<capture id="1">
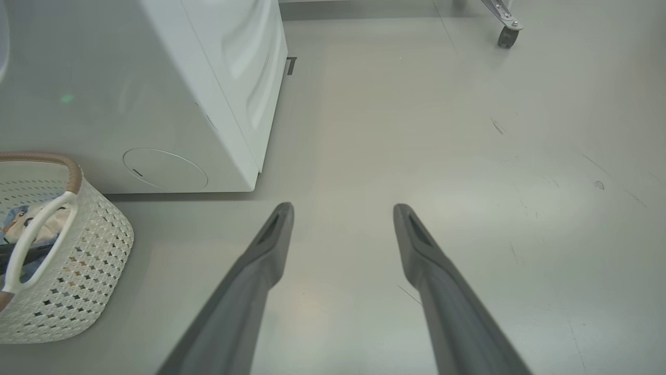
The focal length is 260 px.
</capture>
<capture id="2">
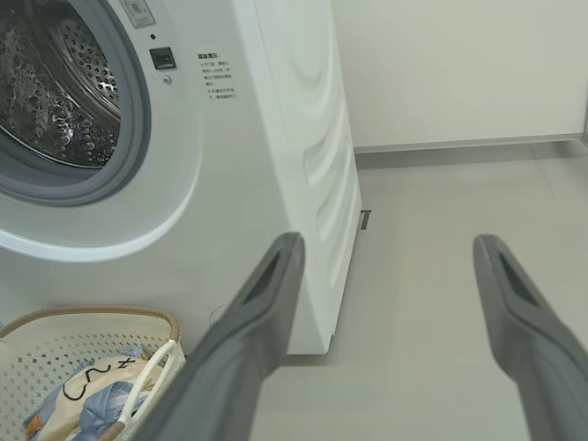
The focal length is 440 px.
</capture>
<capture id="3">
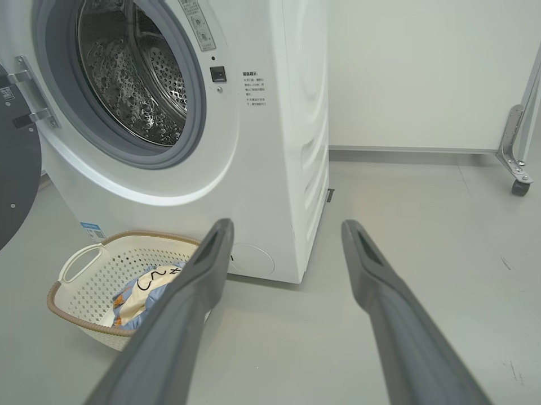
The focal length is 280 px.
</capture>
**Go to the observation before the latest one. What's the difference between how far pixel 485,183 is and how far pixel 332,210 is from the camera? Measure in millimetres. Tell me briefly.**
It's 293 millimetres farther away.

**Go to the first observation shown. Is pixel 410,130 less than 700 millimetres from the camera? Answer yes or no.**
yes

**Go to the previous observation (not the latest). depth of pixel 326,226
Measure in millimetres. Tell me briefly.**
Approximately 654 millimetres.

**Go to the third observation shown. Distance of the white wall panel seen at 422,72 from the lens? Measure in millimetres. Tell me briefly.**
Its depth is about 801 millimetres.

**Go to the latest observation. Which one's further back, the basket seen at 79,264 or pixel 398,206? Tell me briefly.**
Pixel 398,206 is more distant.

